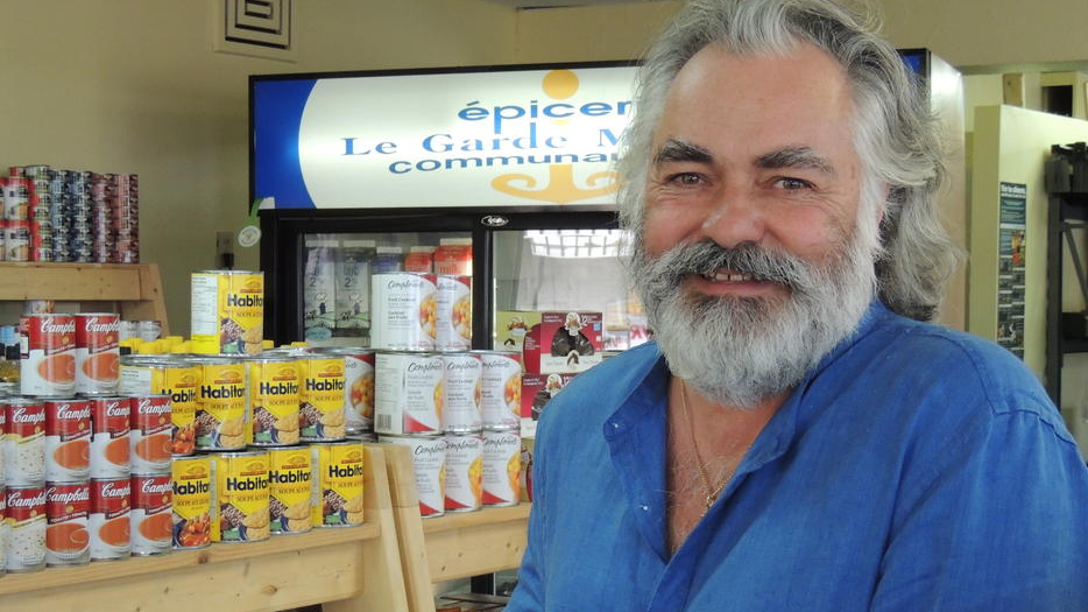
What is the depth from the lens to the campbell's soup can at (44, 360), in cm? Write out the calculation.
Opposite edges: (47, 313), (47, 398)
Actual size across the line of sight ≈ 10.6 cm
Size in the image = 398 - 313 = 85 px
Focal length ≈ 2020 px
Depth = focal length · actual size / size in the image = 2020 · 10.6 / 85 = 251.9 cm
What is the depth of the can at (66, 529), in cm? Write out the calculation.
Opposite edges: (68, 484), (68, 565)
Actual size across the line of sight ≈ 9.9 cm
Size in the image = 565 - 484 = 81 px
Depth = focal length · actual size / size in the image = 2020 · 9.9 / 81 = 246.9 cm
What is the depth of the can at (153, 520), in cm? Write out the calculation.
Opposite edges: (150, 475), (152, 555)
Actual size across the line of sight ≈ 10.1 cm
Size in the image = √((152 - 150)² + (555 - 475)²) = 80 px
Depth = focal length · actual size / size in the image = 2020 · 10.1 / 80 = 255.0 cm
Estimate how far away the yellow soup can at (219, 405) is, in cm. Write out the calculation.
Opposite edges: (223, 358), (223, 451)
Actual size across the line of sight ≈ 12.7 cm
Size in the image = 451 - 358 = 93 px
Depth = focal length · actual size / size in the image = 2020 · 12.7 / 93 = 275.8 cm
